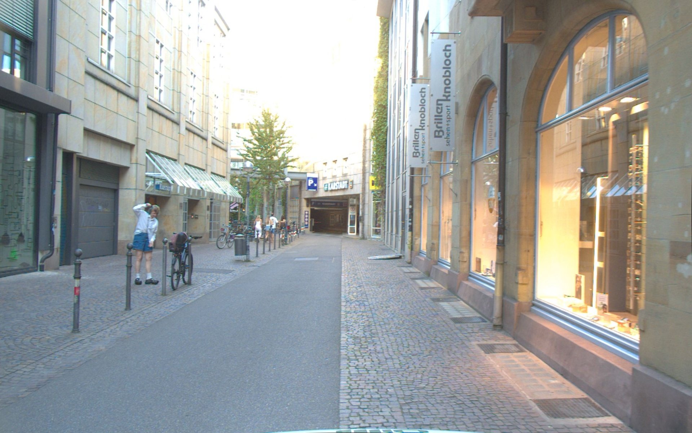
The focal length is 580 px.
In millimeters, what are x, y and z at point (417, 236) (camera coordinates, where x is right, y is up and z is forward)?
(2167, -720, 19048)

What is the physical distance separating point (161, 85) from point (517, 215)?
20653mm

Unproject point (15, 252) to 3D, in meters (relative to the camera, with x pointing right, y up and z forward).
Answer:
(-8.49, -0.95, 14.68)

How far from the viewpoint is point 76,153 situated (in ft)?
54.5

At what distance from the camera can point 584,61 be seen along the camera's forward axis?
24.3 feet

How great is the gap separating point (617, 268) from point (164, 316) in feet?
22.2

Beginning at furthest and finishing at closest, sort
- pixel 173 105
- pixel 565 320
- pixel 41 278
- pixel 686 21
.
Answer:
pixel 173 105 > pixel 41 278 > pixel 565 320 > pixel 686 21

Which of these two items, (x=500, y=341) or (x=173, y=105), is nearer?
(x=500, y=341)

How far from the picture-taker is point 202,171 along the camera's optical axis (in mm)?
30964

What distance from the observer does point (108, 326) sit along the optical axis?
331 inches

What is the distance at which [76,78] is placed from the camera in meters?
16.4

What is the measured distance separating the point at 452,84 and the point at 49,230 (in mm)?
10545

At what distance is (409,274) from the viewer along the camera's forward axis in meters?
15.6

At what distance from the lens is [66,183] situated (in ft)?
54.8

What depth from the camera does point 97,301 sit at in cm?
1038

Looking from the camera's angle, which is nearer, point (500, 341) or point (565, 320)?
point (565, 320)

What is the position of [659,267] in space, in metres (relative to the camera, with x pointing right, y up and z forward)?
(2.13, -0.36, 4.03)

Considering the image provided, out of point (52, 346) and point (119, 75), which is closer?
point (52, 346)

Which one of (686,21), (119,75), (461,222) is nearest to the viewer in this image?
(686,21)

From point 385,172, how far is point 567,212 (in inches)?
1017

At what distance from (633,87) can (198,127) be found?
27633 millimetres

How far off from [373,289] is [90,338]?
629 centimetres

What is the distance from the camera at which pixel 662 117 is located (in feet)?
13.4
